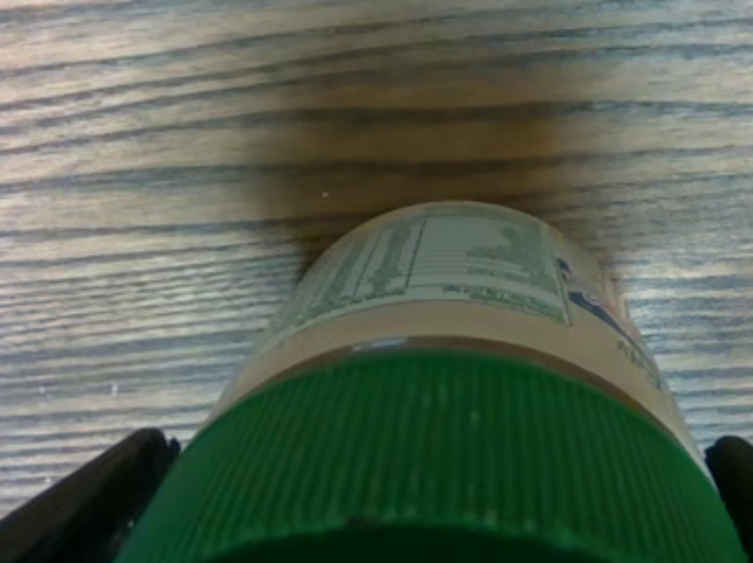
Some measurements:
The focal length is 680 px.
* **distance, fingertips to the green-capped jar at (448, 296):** 1.1 inches
